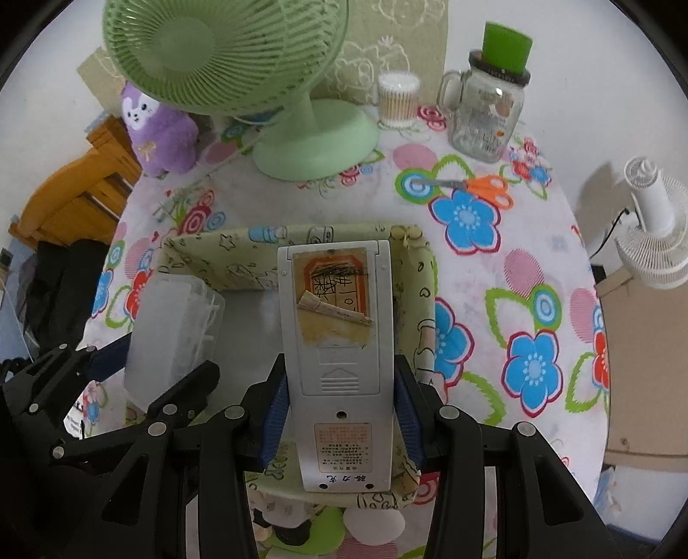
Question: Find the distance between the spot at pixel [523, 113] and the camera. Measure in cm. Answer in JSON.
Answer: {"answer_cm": 32.7}

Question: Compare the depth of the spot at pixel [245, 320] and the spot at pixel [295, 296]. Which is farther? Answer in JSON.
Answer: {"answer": "spot at pixel [245, 320]"}

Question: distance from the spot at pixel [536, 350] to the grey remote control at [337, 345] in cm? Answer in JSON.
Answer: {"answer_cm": 22.1}

